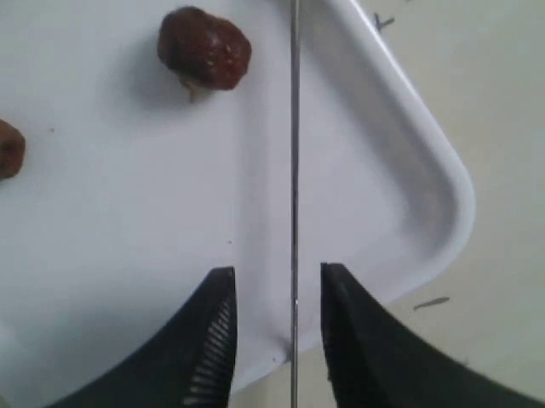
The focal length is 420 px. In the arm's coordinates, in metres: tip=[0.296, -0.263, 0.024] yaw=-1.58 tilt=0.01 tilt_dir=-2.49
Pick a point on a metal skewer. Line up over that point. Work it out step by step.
Metal skewer: pixel (294, 169)
Going straight down, the gripper lands at: (274, 238)
Offset right in the picture ≈ 0.007 m
Offset up in the picture ≈ 0.026 m
Picture right, in the arm's axes = (cos(yaw), sin(yaw)) = (cos(-1.58), sin(-1.58)) = (-0.009, -1.000)
Picture up, in the arm's axes = (-sin(yaw), cos(yaw)) = (1.000, -0.009)
Move = offset right × picture right + offset up × picture up = 0.007 × (-0.009, -1.000) + 0.026 × (1.000, -0.009) = (0.026, -0.007) m
Target = tip + move = (0.296, -0.263) + (0.026, -0.007) = (0.322, -0.270) m
Distance to move = √(0.026² + (-0.007)²) = 0.027 m
Lined up before moving (within 0.02 m)? 0.027 ≥ 0.02, so no
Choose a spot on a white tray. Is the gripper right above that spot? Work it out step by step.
White tray: pixel (128, 212)
Going straight down, the gripper lands at: (274, 238)
Offset right in the picture ≈ -0.052 m
Offset up in the picture ≈ 0.010 m
Picture right, in the arm's axes = (cos(yaw), sin(yaw)) = (cos(-1.58), sin(-1.58)) = (-0.009, -1.000)
Picture up, in the arm's axes = (-sin(yaw), cos(yaw)) = (1.000, -0.009)
Move = offset right × picture right + offset up × picture up = -0.052 × (-0.009, -1.000) + 0.010 × (1.000, -0.009) = (0.010, 0.052) m
Target = tip + move = (0.296, -0.263) + (0.010, 0.052) = (0.306, -0.211) m
Distance to move = √(0.010² + 0.052²) = 0.053 m
Lined up (within 0.02 m)? 0.053 ≥ 0.02, so no
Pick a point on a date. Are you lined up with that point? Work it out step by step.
Date: pixel (204, 47)
Going straight down, the gripper lands at: (274, 238)
Offset right in the picture ≈ -0.020 m
Offset up in the picture ≈ 0.067 m
Picture right, in the arm's axes = (cos(yaw), sin(yaw)) = (cos(-1.58), sin(-1.58)) = (-0.009, -1.000)
Picture up, in the arm's axes = (-sin(yaw), cos(yaw)) = (1.000, -0.009)
Move = offset right × picture right + offset up × picture up = -0.020 × (-0.009, -1.000) + 0.067 × (1.000, -0.009) = (0.067, 0.019) m
Target = tip + move = (0.296, -0.263) + (0.067, 0.019) = (0.363, -0.244) m
Distance to move = √(0.067² + 0.019²) = 0.070 m
Lined up (within 0.02 m)? 0.070 ≥ 0.02, so no
